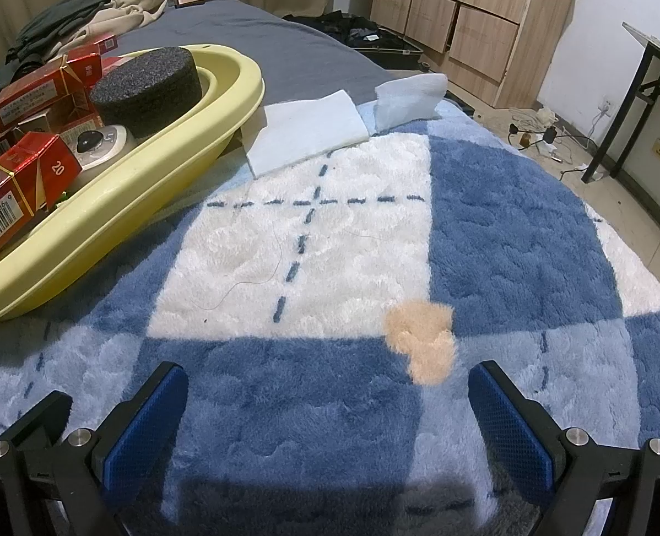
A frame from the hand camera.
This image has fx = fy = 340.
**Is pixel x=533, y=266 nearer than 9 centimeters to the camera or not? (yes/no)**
No

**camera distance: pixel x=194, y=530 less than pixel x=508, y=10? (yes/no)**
Yes

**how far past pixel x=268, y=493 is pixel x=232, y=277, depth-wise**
Close to 4.3 centimeters.

